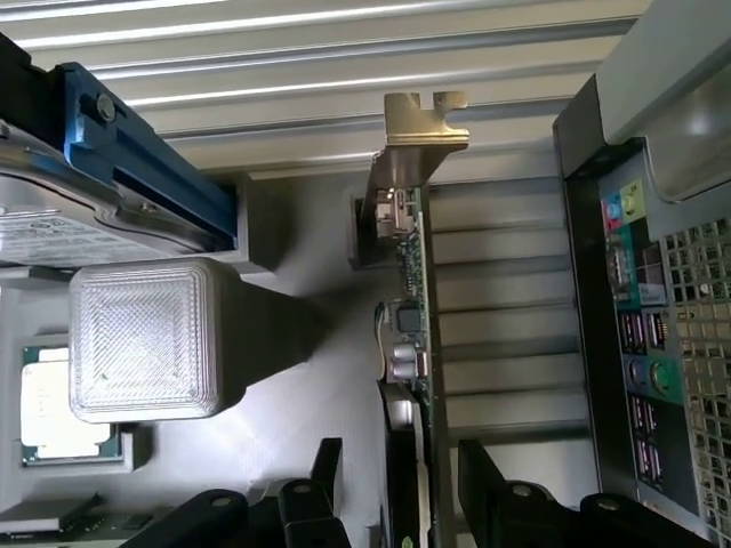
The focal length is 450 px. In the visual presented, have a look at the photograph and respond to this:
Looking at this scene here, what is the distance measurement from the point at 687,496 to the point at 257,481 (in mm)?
175

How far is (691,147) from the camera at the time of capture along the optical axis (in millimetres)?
156

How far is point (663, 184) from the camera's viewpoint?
0.525ft

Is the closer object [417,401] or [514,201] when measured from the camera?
[417,401]

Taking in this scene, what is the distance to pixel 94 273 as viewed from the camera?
0.080 metres

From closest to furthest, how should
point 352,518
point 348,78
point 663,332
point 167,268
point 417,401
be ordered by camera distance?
point 167,268, point 417,401, point 663,332, point 352,518, point 348,78

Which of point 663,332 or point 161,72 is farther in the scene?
point 161,72

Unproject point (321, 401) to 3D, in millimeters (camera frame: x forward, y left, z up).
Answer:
(214, 21, -58)

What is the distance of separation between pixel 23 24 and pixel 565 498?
1.242ft

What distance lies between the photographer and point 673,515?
16.7 cm

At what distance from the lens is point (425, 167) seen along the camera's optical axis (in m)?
0.118

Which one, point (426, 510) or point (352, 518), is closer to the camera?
point (426, 510)

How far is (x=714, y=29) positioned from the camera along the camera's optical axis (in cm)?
11.2

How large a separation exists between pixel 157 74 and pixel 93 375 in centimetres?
21.8

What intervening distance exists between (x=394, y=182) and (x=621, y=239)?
0.113 meters

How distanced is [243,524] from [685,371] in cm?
15.2

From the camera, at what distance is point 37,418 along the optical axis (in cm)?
20.4

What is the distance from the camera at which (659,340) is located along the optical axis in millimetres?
168

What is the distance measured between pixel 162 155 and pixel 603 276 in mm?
182

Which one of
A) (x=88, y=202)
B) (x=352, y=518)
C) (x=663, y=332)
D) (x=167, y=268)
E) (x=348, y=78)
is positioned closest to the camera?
(x=167, y=268)

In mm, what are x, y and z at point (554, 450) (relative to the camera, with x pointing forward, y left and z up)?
(211, -90, -81)

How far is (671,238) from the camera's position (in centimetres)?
15.7

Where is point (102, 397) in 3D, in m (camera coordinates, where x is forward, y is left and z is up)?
(0.077, 0.046, -0.021)
